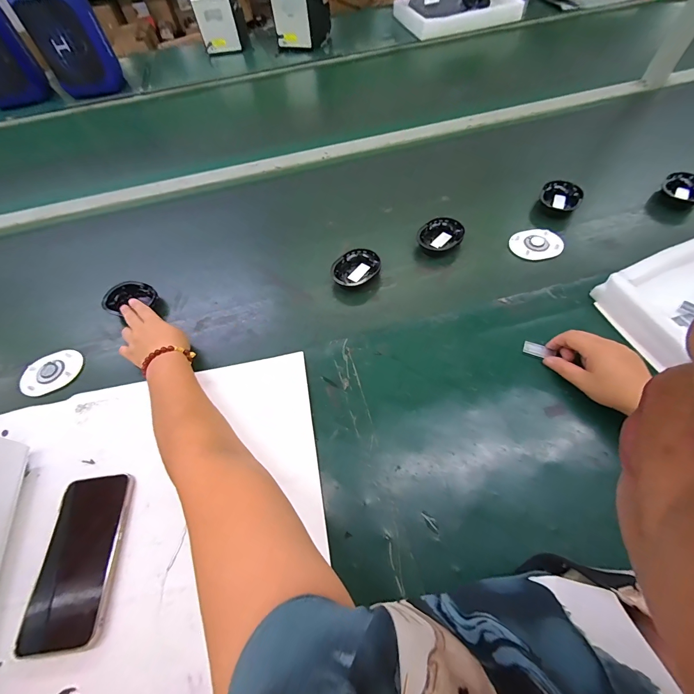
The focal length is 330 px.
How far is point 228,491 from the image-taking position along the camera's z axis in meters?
0.250

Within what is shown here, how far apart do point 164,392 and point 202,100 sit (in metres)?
1.162

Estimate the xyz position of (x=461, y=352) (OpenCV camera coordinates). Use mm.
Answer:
(165, 8, 470)

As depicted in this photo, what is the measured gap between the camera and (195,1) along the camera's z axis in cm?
101.7

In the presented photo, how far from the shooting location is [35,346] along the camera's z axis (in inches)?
21.45

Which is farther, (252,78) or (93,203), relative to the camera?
(252,78)

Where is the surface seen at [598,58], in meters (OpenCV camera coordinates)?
(0.895, -1.027, 1.162)

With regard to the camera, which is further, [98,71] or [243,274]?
[98,71]

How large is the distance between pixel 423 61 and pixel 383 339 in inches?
43.91

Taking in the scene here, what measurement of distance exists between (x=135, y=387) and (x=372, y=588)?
40.8 cm

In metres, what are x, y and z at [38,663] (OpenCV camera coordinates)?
(-0.303, 0.311, 0.320)

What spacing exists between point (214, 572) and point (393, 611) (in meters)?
0.119

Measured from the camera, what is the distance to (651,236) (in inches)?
22.88

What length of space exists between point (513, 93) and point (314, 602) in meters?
1.646

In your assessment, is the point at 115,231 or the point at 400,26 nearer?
the point at 115,231

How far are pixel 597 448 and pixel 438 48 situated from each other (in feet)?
4.167

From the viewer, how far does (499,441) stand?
0.405 metres

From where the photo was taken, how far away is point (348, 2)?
1.986m

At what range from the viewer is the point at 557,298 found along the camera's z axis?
50.2 cm

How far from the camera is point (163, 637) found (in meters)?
0.325

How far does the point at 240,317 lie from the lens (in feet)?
1.782

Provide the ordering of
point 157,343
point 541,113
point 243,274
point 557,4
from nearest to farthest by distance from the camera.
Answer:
1. point 157,343
2. point 243,274
3. point 541,113
4. point 557,4

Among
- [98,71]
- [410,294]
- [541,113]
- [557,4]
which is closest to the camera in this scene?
[410,294]
